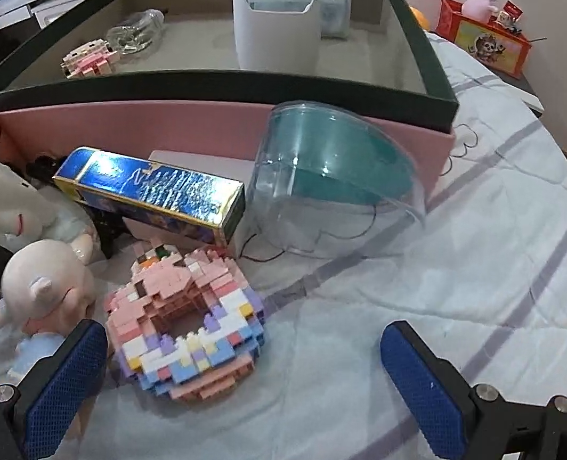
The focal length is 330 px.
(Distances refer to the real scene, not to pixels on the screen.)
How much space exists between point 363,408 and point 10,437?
0.340 ft

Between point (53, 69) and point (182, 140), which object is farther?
point (53, 69)

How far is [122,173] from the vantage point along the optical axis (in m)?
0.112

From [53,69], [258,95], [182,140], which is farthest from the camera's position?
[53,69]

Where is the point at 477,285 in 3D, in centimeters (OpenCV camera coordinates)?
(8.5, 2.3, 12.4)

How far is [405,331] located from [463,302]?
40mm

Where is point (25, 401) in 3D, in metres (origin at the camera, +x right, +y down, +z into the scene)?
(-0.061, 0.043, 0.053)

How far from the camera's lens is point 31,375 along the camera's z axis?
6.3cm

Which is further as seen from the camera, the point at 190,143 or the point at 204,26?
the point at 204,26

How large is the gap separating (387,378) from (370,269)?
0.044m

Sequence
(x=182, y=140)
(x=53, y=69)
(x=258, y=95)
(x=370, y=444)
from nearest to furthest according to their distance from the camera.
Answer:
(x=370, y=444) < (x=258, y=95) < (x=182, y=140) < (x=53, y=69)

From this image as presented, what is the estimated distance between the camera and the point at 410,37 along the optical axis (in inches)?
6.28

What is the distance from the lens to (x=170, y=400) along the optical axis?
0.098 m

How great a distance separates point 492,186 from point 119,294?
7.39 inches

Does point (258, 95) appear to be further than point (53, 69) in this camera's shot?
No

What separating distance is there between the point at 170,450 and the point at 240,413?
28mm

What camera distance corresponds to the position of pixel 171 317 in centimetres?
10.3

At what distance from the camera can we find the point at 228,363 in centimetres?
9.3

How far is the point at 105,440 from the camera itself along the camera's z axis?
0.087 meters

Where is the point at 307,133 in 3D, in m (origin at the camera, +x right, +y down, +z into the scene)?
(0.008, -0.031, 0.103)

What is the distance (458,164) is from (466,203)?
2.8 centimetres

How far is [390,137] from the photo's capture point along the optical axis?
0.114 metres

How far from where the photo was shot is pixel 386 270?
0.129 m
